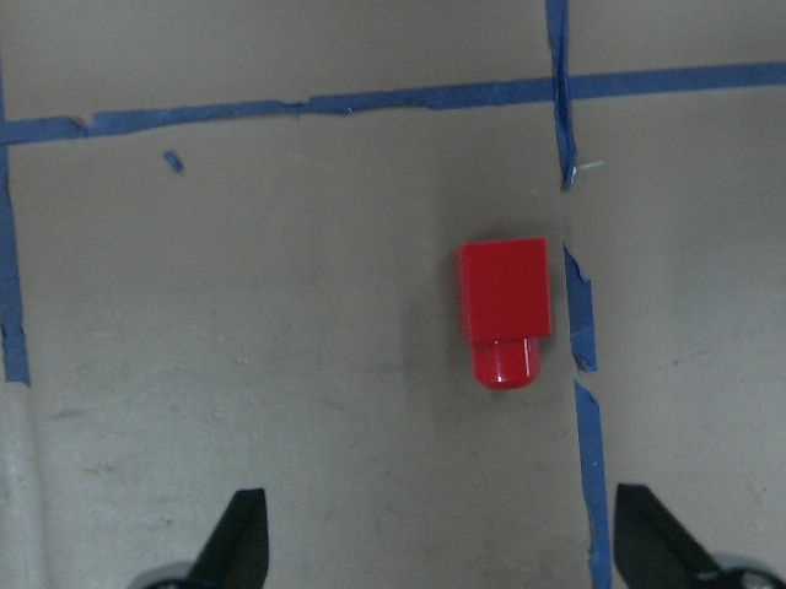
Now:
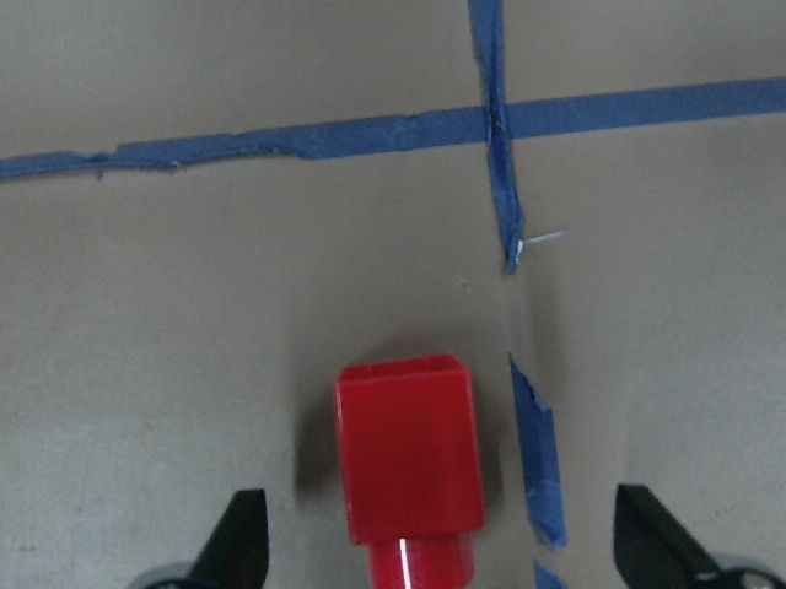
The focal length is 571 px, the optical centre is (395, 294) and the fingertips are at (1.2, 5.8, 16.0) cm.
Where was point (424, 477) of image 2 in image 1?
[514, 303]
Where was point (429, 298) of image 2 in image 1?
[512, 204]
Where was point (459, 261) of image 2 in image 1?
[533, 180]
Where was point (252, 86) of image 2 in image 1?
[399, 60]
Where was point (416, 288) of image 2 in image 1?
[504, 197]
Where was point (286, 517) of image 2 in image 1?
[423, 331]
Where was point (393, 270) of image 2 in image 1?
[489, 184]
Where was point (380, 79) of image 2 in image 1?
[484, 57]
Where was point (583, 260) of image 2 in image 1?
[616, 182]
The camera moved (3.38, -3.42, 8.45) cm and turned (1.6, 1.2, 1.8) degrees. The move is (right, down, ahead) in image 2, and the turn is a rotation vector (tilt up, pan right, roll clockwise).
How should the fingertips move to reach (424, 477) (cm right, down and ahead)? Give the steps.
Same point in image 1: (514, 303)
Lens distortion: small
With the camera's turn undone = (514, 303) rotated by (-1.6, -1.2, -1.8) degrees = (502, 315)
Shift in y = 315 − 477 = -162 px
Pixels from centre = 315 − 294 = 21 px
Depth = (focal length × move down − pixels from centre × move ahead) / shift = (571 × (-3.42) − 21 × 8.45) / (-162) = (-1952.82 − 177.45) / (-162) = -2130.27 / (-162) = 13.1 cm
Right of the camera = (x − centre x) × depth / focal length = (424 − 395) × 13.1 / 571 = 0.7 cm
Down from the camera = (y − centre y) × depth / focal length = (477 − 294) × 13.1 / 571 = 4.2 cm
From the fingertips = (right, down, depth) − fingertips = (0.7, 4.2, 13.1) − (1.2, 5.8, 16.0) = (-0.5, -1.6, -2.9) cm
Is that point where the fingertips would close? no
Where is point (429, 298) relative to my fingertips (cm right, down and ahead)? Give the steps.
Same point in image 1: (512, 204)
Lens distortion: small
With the camera's turn undone = (512, 204) rotated by (-1.6, -1.2, -1.8) degrees = (497, 217)
Shift in y = 217 − 298 = -81 px
Pixels from centre = 217 − 294 = -77 px
Depth = (focal length × move down − pixels from centre × move ahead) / shift = (571 × (-3.42) − (-77) × 8.45) / (-81) = (-1952.82 − (-650.65)) / (-81) = -1302.17 / (-81) = 16.1 cm
Right of the camera = (x − centre x) × depth / focal length = (429 − 395) × 16.1 / 571 = 1.0 cm
Down from the camera = (y − centre y) × depth / focal length = (298 − 294) × 16.1 / 571 = 0.1 cm
From the fingertips = (right, down, depth) − fingertips = (1.0, 0.1, 16.1) − (1.2, 5.8, 16.0) = (-0.2, -5.7, 0.1) cm
Is that point where the fingertips would close? no
